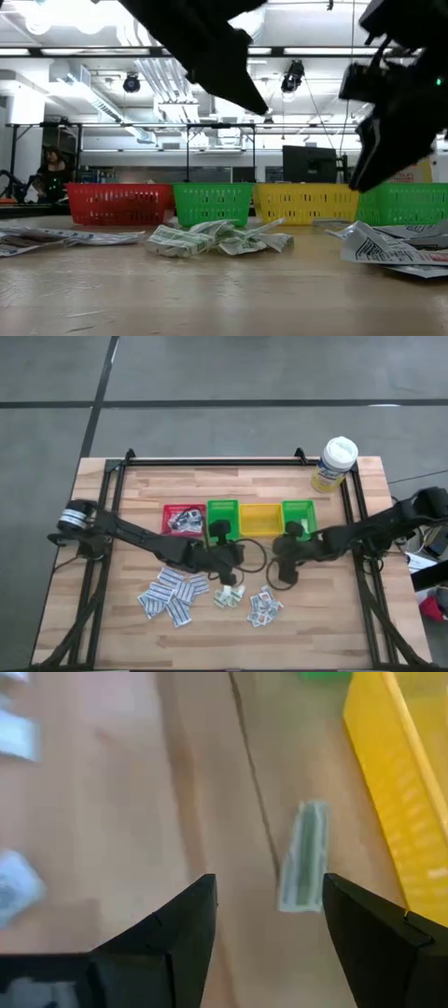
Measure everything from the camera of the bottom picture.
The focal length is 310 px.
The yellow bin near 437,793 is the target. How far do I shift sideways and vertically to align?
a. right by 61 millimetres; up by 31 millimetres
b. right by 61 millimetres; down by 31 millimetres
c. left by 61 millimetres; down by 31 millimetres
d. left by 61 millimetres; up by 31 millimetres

a. right by 61 millimetres; up by 31 millimetres

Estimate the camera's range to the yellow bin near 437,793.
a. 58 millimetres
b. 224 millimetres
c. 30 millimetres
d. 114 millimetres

d. 114 millimetres

